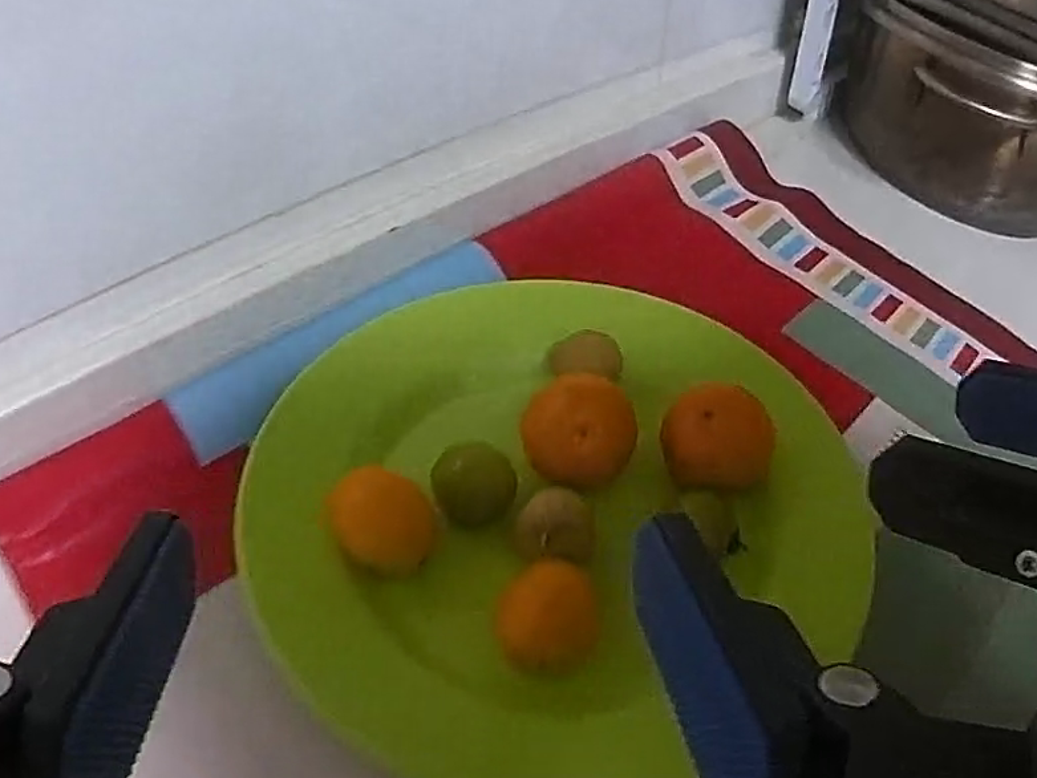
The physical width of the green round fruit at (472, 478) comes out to 1 in.
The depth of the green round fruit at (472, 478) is 10 in.
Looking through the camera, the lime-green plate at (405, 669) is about 9 in away.
